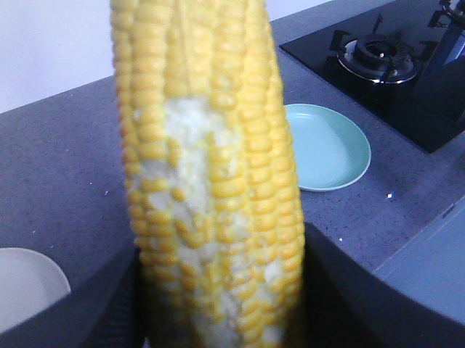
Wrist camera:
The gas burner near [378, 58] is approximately 16.7 centimeters in width.
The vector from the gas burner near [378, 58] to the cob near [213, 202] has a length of 79.8 centimeters.
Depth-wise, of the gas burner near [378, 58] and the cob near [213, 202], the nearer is the cob.
